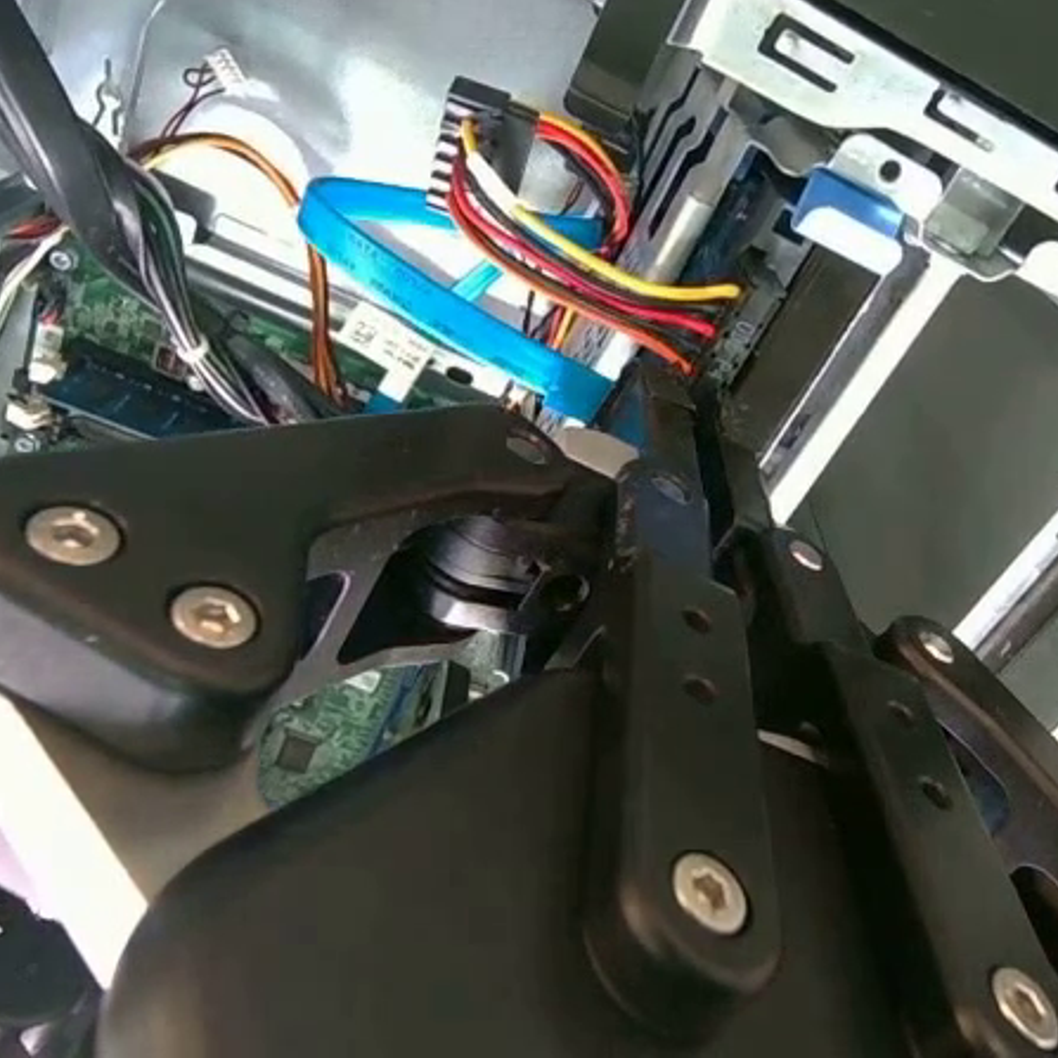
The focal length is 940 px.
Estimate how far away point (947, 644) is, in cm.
11.9
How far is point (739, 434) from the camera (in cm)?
15.6
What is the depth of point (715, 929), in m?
0.060
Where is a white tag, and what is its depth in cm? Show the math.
Location: (375, 334)
Opposite edges: (344, 327), (417, 375)
Span in the image = sqrt((417 - 344)**2 + (375 - 327)**2) = 87 px
Actual span ~ 2.3 cm
Depth = focal length * actual span / span in the image = 940 * 2.3 / 87 = 24.9 cm
